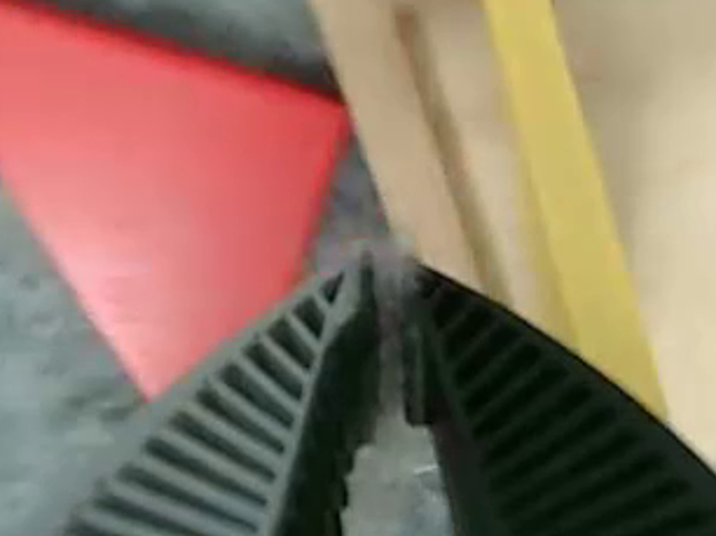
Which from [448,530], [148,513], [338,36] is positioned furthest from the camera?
[448,530]

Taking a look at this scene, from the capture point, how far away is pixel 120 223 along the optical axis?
6.57 inches

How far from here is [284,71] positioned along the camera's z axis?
163mm

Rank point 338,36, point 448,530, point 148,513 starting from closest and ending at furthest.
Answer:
point 148,513 < point 338,36 < point 448,530

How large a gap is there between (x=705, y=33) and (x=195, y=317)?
0.09m

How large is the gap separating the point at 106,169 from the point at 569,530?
0.10m

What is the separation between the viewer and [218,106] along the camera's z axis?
160 millimetres

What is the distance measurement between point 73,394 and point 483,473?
9.9 cm

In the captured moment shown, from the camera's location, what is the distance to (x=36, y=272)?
0.564 feet

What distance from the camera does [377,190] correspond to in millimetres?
168

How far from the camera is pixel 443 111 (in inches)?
6.27

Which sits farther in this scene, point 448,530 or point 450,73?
point 448,530

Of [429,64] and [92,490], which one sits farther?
[429,64]

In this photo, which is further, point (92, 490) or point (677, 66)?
point (677, 66)

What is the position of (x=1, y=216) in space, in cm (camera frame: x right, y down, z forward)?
(-5.4, -0.8, 16.9)

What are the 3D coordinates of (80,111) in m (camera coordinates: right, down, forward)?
(-0.041, -0.023, 0.161)

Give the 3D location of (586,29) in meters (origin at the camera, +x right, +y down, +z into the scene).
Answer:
(0.034, -0.036, 0.154)

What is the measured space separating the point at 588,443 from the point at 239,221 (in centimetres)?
8.2

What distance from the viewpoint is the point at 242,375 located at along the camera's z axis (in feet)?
0.35

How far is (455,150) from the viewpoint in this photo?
16.1 centimetres

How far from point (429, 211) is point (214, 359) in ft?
0.20

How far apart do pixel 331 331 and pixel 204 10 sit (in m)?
0.07

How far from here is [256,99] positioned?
0.16 meters
